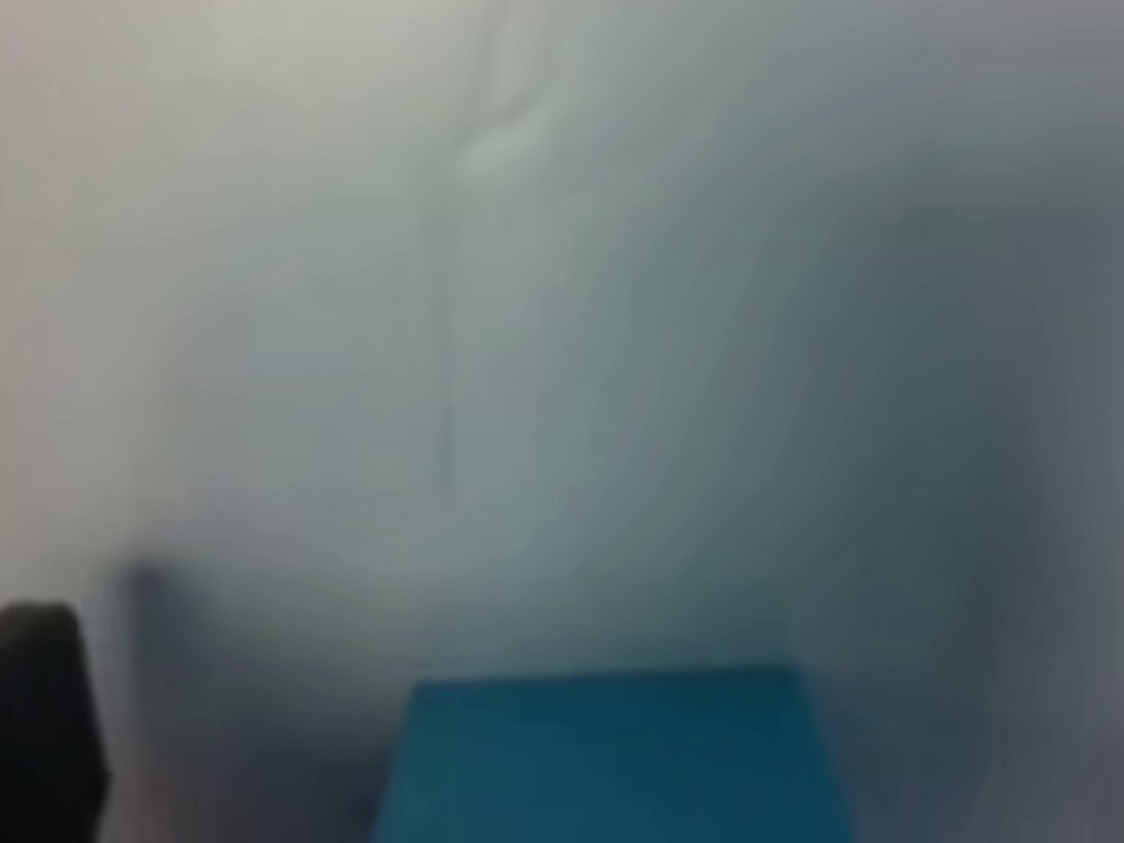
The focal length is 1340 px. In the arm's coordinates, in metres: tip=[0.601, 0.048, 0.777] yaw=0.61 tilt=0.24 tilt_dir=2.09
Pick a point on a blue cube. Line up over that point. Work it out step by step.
Blue cube: at (613, 755)
Where the gripper would land: (594, 589)
Gap right in the picture ≈ 0.001 m
Gap up in the picture ≈ -0.009 m
Picture right, in the arm's axes = (cos(yaw), sin(yaw)) = (cos(0.61), sin(0.61)) = (0.820, 0.573)
Picture up, in the arm's axes = (-sin(yaw), cos(yaw)) = (-0.573, 0.820)
Move = gap right × picture right + gap up × picture up = 0.001 × (0.820, 0.573) + (-0.009) × (-0.573, 0.820) = (0.006, -0.007) m
Goal = tip + move = (0.601, 0.048) + (0.006, -0.007) = (0.607, 0.041) m
Length of the move = √(0.006² + (-0.007)²) = 0.009 m
Lined up to begin with (within 0.02 m)? 0.009 < 0.02, so yes
